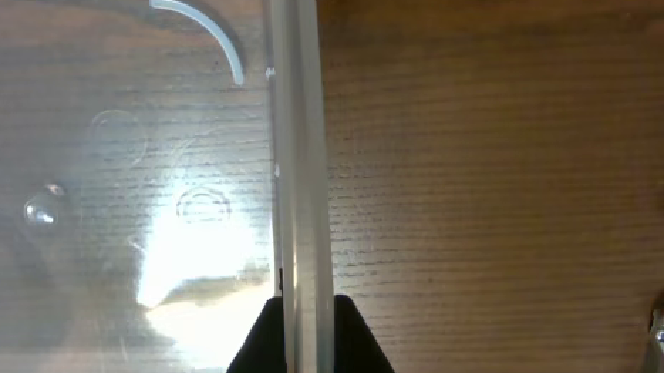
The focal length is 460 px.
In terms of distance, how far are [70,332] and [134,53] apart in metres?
0.12

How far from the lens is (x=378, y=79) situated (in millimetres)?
157

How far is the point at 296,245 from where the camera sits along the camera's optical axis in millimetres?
175

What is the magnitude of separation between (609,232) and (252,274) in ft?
0.47

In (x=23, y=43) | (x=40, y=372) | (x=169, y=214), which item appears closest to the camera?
(x=23, y=43)

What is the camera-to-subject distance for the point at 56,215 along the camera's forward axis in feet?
0.56

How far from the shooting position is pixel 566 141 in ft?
0.56

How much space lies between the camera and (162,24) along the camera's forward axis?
0.14m

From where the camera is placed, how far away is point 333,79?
157mm

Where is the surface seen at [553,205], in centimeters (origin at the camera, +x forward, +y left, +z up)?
(18.2, -8.5, -0.7)

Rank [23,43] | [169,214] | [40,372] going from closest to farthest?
[23,43] < [169,214] < [40,372]

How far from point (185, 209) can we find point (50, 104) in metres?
0.06

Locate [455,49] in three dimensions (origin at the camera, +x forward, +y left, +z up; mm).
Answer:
(155, -41, 46)

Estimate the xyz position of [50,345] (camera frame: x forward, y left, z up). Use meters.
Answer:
(0.193, 0.121, -0.068)

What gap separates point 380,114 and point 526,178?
0.202 feet

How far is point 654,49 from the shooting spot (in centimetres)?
16.0

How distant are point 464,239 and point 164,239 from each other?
0.384 ft

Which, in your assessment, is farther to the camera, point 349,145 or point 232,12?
point 349,145

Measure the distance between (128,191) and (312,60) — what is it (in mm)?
83

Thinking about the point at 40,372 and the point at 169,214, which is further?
the point at 40,372

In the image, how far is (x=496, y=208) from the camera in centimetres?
18.1

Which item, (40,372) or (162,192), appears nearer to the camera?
(162,192)

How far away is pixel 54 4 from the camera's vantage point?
13.9 centimetres
